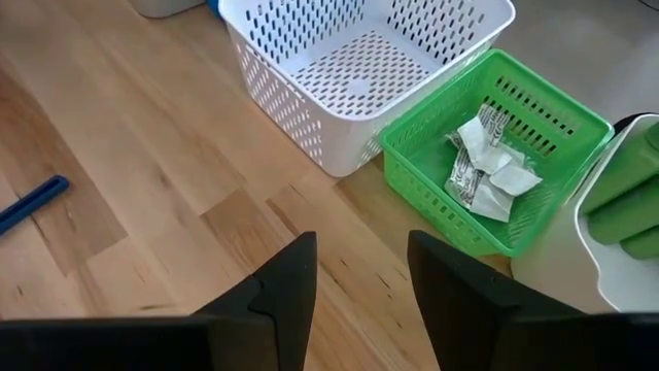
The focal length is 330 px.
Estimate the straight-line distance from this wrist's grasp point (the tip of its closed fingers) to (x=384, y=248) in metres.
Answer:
0.14

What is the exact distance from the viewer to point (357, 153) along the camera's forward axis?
237mm

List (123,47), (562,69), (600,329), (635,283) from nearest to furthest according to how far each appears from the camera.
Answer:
(600,329) → (635,283) → (123,47) → (562,69)

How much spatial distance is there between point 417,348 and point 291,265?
6.92 inches

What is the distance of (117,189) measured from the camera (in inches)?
9.76

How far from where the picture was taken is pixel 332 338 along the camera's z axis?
0.703ft

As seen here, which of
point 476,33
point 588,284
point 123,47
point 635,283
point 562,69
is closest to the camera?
point 588,284

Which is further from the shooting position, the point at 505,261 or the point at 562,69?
the point at 562,69

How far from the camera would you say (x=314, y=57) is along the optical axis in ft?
1.08

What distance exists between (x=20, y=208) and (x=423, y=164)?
0.30 meters

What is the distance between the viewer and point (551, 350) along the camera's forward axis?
0.05 m

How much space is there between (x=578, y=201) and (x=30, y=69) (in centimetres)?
43.8

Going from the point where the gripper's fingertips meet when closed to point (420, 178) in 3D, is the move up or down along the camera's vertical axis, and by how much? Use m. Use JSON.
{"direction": "up", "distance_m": 0.023}

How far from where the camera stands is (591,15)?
2.01 m

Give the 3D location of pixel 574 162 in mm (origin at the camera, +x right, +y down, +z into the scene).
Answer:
(188, -18, 261)

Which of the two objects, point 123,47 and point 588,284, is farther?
point 123,47

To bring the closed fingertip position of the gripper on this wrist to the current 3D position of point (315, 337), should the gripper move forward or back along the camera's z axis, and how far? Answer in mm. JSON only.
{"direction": "forward", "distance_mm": 105}

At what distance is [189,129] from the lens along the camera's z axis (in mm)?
280

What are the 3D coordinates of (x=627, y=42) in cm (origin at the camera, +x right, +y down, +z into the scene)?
(169.9, -82.9, 191.9)

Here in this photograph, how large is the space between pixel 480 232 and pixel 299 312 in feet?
0.51

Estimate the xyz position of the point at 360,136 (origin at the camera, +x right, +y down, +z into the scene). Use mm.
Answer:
(16, -31, 213)

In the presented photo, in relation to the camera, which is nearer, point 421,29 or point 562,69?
point 421,29

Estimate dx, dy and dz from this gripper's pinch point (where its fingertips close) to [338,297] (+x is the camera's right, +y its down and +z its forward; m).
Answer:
(-0.009, 0.058, 0.118)

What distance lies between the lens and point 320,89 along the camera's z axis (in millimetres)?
312

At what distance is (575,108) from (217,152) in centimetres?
28.7

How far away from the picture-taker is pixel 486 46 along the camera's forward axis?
25.9 centimetres

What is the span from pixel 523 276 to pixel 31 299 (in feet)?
1.06
